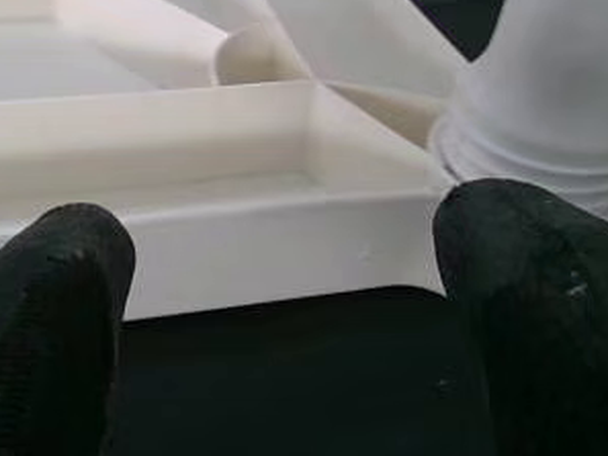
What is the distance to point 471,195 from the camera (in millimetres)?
99

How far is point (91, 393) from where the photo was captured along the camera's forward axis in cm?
8.1

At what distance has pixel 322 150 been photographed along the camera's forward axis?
241 mm

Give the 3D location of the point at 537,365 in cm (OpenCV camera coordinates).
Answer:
(2.0, 1.2, 7.6)

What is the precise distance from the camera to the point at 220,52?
25.8 centimetres

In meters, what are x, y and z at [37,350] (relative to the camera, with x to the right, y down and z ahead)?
(-0.023, 0.010, 0.070)

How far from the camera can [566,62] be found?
0.205 m

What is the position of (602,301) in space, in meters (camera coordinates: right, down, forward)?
(0.024, 0.006, 0.072)

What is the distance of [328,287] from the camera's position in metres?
0.219

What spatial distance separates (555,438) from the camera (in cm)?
7.3

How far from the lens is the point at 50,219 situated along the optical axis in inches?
3.76

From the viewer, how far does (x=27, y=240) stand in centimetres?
8.8
